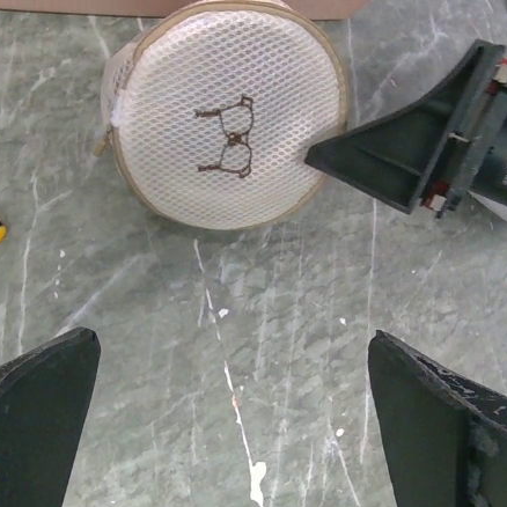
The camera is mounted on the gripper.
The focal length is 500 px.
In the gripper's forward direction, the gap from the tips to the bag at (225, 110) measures two hundred five millimetres.
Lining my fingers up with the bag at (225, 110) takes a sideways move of thirteen millimetres left.
